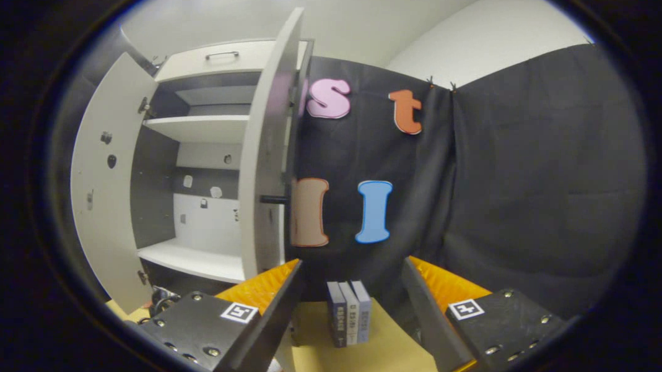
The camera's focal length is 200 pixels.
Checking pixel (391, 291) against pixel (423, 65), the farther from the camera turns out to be pixel (423, 65).
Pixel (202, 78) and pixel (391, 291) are 52.3in apart.
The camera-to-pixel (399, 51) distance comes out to 74.4in.
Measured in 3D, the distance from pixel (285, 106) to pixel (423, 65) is 73.7in.
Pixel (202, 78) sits 17.5in from the camera.
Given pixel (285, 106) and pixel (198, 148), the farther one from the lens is pixel (198, 148).
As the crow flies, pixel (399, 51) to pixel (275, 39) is 90.8in.
